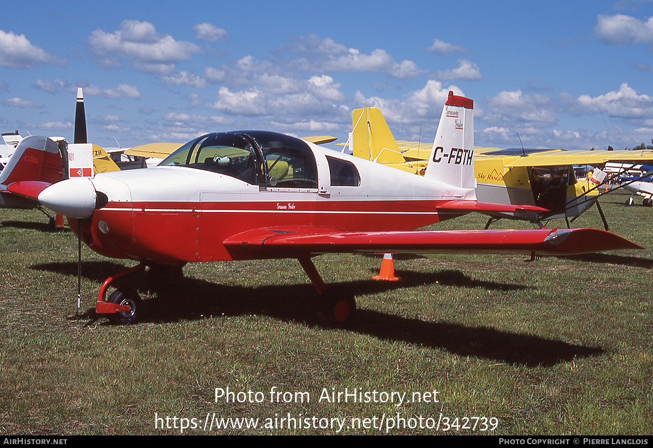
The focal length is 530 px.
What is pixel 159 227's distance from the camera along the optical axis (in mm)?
5539

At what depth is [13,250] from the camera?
11.0 metres

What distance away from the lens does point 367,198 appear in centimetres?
711

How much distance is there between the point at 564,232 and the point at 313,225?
3310 mm

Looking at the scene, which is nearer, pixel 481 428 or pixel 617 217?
pixel 481 428

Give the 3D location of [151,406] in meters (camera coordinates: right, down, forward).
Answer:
(-1.28, 1.34, 3.90)

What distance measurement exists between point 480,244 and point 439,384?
3.97 ft

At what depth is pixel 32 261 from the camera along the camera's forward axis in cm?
948

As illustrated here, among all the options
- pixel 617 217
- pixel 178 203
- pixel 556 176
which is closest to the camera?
pixel 178 203

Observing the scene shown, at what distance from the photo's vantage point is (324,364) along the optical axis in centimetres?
487

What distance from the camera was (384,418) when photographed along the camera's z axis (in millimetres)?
3816

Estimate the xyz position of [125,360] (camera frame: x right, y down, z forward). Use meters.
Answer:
(-1.79, 1.21, 4.75)

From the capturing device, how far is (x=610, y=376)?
183 inches

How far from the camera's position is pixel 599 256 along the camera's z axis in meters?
12.0

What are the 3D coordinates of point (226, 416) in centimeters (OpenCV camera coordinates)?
(-72, 138, 381)

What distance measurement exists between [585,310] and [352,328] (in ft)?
10.8

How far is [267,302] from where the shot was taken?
7164 millimetres

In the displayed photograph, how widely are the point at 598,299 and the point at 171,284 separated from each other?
6184 millimetres

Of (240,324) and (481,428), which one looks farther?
(240,324)

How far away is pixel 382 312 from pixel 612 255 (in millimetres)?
8022

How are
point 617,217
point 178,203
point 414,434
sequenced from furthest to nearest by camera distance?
point 617,217
point 178,203
point 414,434

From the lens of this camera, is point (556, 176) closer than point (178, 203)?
No

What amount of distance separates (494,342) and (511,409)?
1.60 m
